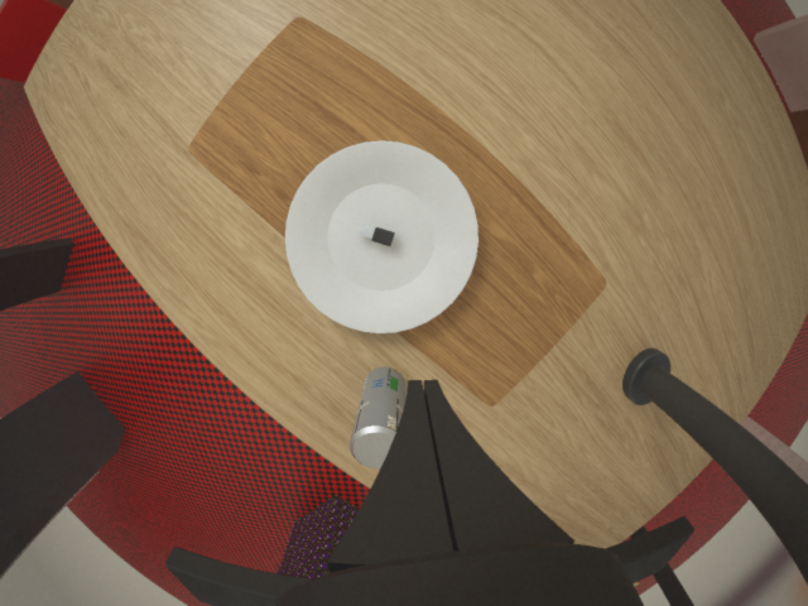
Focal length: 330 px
> Describe the move, relative to the hand, that would put the fingertips at the plate at [368, 267].
43 millimetres to the left / 10 millimetres up / 249 millimetres forward
> What tool-frame translation puts the tip on the can at [378, 415]?
29 millimetres to the left / 109 millimetres down / 135 millimetres forward
> How far are the pincers' tips from the plug at [378, 235]?
approximately 242 millimetres
> Can you tell me the distance from the gripper's fingers to the point at [465, 407]?
approximately 311 millimetres
> How far should I advance the hand so its fingertips are level with the point at [285, 173]?
approximately 259 millimetres
